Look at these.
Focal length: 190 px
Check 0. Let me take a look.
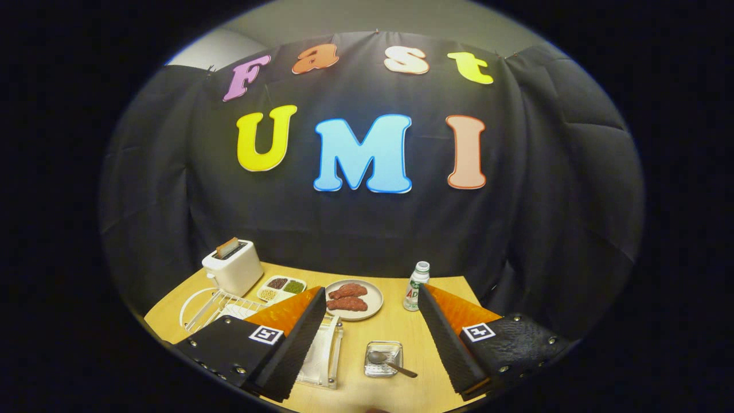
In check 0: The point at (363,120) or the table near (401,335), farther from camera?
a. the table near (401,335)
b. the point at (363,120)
b. the point at (363,120)
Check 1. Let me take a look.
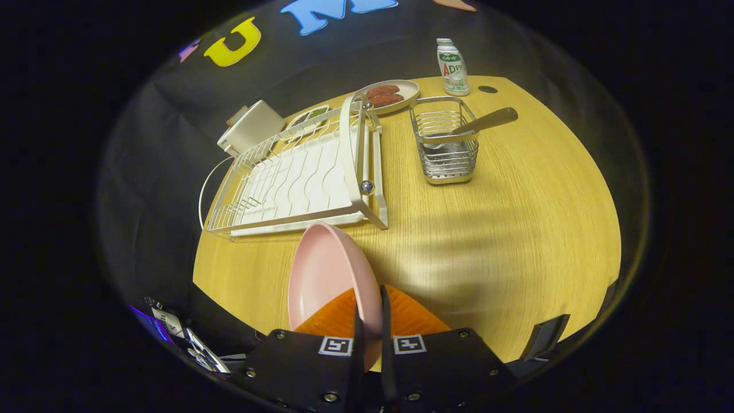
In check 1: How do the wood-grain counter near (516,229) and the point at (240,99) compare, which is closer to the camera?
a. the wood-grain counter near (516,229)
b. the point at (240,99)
a. the wood-grain counter near (516,229)
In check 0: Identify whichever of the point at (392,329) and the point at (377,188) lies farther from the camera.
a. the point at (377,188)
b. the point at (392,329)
a. the point at (377,188)
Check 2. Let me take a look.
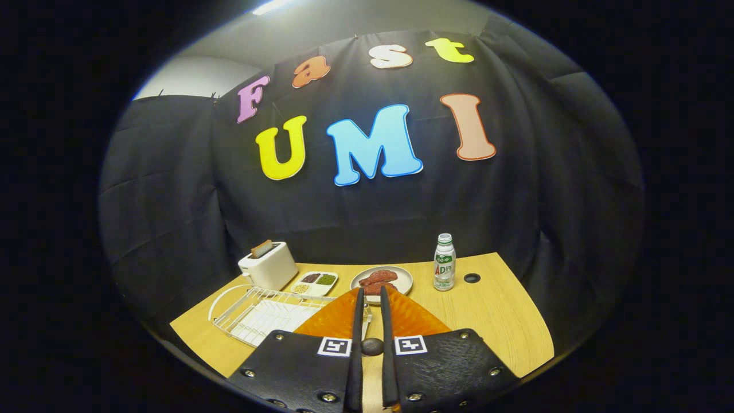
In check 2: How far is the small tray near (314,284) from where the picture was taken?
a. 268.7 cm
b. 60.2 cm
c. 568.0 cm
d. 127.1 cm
b. 60.2 cm
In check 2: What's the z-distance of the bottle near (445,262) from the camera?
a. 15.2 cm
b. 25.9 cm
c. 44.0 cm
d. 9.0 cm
c. 44.0 cm
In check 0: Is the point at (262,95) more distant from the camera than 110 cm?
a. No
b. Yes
a. No
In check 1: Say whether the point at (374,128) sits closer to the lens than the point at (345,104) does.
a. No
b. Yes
a. No
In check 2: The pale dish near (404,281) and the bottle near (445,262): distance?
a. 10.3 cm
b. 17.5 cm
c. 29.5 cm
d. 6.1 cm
b. 17.5 cm
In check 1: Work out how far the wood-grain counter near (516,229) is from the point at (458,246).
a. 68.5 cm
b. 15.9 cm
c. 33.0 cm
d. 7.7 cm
d. 7.7 cm
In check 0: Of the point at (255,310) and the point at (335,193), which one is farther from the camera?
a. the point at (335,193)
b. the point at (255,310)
a. the point at (335,193)
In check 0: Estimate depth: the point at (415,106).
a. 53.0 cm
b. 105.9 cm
a. 53.0 cm
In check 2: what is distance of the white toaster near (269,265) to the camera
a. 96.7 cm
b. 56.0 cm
b. 56.0 cm
